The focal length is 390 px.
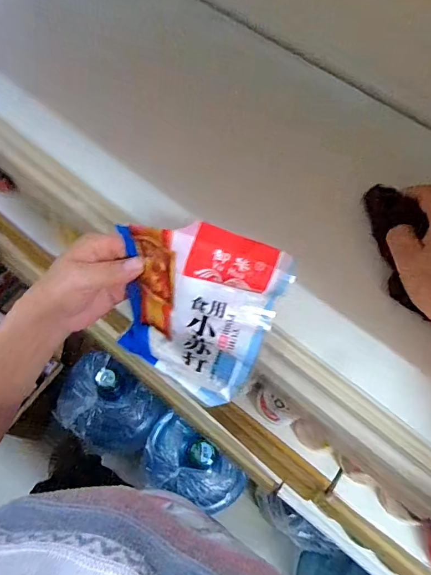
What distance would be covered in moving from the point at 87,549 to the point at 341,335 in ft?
0.818

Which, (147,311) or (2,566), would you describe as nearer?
(2,566)

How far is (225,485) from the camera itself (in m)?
0.879

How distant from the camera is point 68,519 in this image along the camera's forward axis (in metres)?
0.238

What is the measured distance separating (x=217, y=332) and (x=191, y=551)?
0.497ft

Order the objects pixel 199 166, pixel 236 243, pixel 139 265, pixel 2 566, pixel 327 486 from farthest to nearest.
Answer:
pixel 199 166 → pixel 327 486 → pixel 139 265 → pixel 236 243 → pixel 2 566

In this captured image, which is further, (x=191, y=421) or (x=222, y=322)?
(x=191, y=421)

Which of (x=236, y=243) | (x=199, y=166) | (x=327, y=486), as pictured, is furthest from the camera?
(x=199, y=166)

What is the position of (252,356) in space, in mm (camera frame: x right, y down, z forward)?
(29, 55, 308)

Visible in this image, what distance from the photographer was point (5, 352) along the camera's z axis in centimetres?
33.2

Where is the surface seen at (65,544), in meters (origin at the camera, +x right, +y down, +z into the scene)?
(-0.086, 0.147, 0.213)

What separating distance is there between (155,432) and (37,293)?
2.396ft

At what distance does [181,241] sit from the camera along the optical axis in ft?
0.902

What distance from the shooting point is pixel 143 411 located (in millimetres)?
962

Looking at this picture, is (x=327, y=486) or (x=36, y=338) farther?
(x=327, y=486)

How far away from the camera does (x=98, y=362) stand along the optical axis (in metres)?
0.951

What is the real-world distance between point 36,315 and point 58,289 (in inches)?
1.19

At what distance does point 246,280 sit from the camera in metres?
0.277

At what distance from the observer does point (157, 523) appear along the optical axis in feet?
0.870

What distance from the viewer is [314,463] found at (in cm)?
54.0

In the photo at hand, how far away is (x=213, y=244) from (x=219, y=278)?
2.6 cm

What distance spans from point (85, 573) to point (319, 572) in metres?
1.051

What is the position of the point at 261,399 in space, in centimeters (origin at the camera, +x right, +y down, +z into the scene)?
(6.5, 16.0, 55.1)
